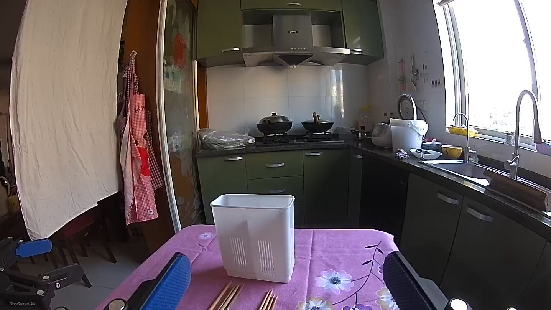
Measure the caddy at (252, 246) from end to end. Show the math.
Physical span ≈ 16.8 cm
Opposite edges: (252, 193), (252, 279)
Apparent span = 279 − 193 = 86 px
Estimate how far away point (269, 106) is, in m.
2.273
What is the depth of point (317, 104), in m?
2.323
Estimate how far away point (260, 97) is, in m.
2.243
